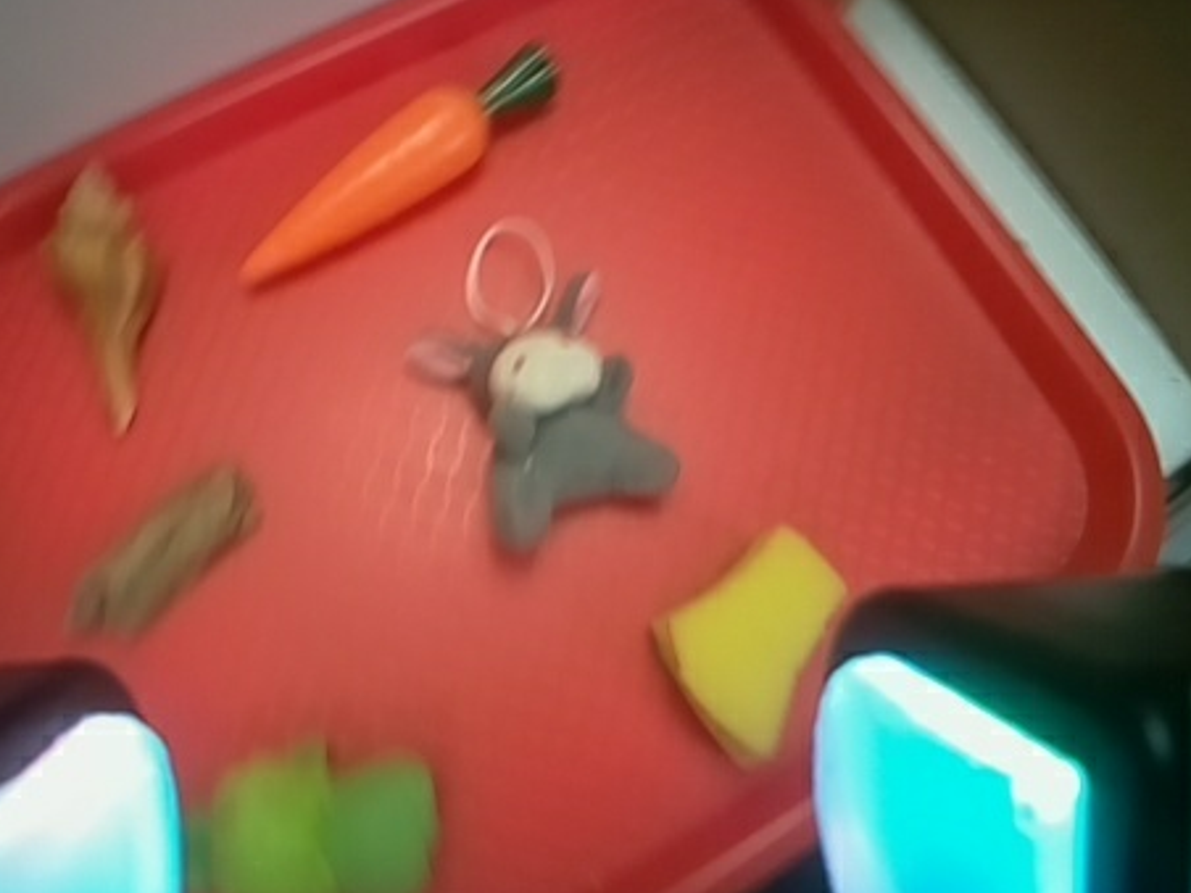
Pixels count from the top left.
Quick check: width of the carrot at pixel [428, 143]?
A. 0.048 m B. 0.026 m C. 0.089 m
B. 0.026 m

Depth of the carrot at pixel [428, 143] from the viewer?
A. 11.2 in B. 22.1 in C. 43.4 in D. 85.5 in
A. 11.2 in

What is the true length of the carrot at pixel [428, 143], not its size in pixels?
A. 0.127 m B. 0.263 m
A. 0.127 m

